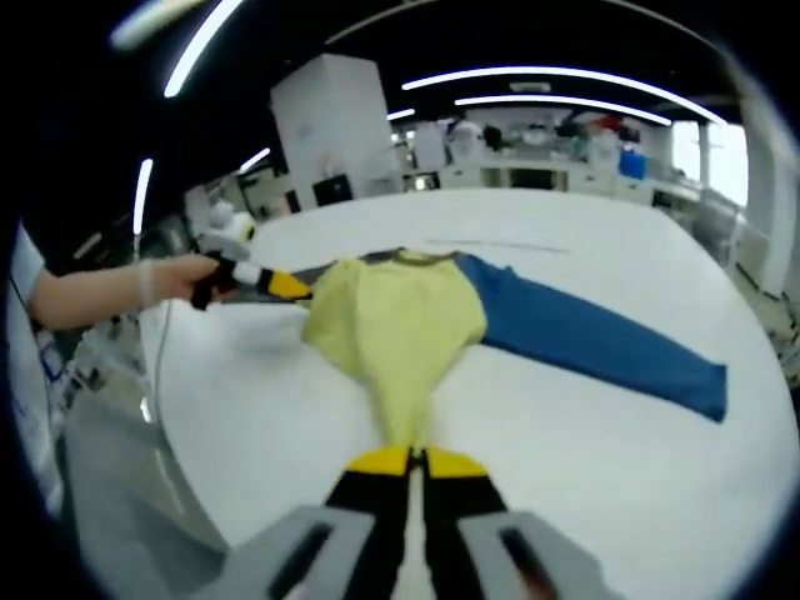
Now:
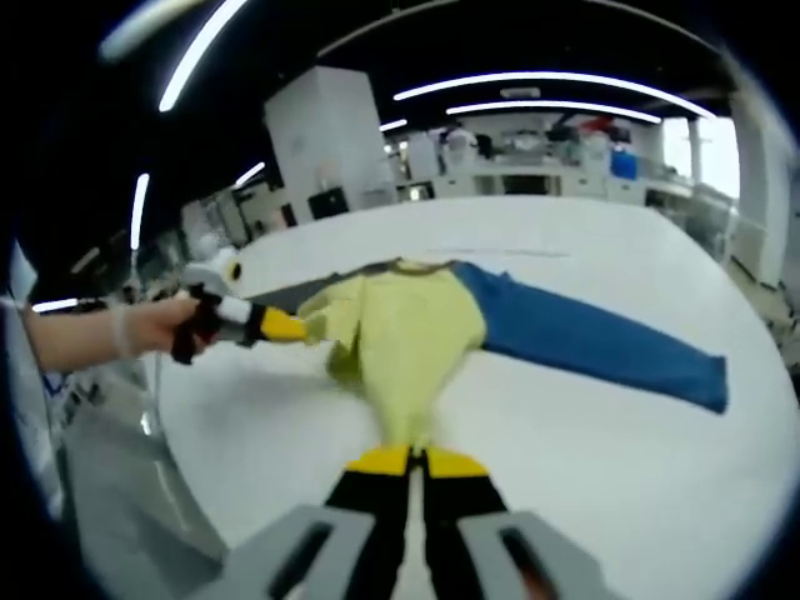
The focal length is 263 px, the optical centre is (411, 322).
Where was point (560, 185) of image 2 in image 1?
[567, 181]
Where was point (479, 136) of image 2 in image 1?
[487, 129]
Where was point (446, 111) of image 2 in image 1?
[455, 102]
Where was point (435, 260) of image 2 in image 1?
[438, 251]
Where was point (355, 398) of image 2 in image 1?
[355, 390]
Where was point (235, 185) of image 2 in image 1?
[240, 170]
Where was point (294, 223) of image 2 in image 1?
[298, 209]
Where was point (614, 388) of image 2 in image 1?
[613, 390]
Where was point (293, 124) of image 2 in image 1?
[299, 110]
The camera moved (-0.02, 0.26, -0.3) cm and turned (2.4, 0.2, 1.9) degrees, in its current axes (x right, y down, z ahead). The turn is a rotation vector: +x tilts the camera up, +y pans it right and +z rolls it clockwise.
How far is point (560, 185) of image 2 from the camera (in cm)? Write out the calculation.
Same point in image 1: (567, 181)
Lens distortion: too large to triangulate
Depth ≈ 173.6 cm
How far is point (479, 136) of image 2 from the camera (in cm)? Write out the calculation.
Same point in image 1: (487, 129)
Lens distortion: too large to triangulate
Depth ≈ 449.5 cm
